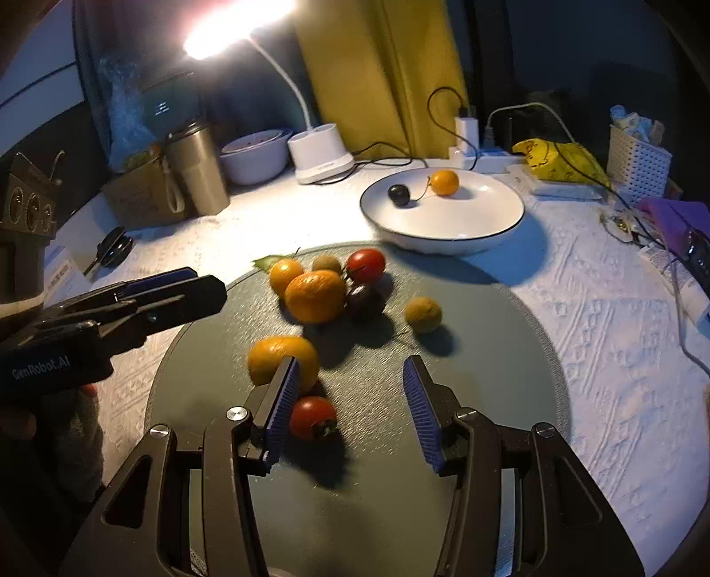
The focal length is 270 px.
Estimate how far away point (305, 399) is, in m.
0.136
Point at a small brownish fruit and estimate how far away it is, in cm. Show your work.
Position in the image: (423, 314)
Endpoints: (423, 296), (423, 333)
Size in pixels = 333 - 296 = 37 px
Actual size ~ 2.4 cm
Distance from the camera = focal length * actual size / size in pixels = 270 * 2.4 / 37 = 17.5 cm
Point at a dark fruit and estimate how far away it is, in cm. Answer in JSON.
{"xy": [398, 193], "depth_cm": 29.6}
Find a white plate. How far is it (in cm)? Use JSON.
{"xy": [466, 222], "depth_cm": 26.4}
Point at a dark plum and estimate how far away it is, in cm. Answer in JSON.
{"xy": [364, 301], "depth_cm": 18.5}
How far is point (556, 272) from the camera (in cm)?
19.7
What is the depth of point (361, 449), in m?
0.133
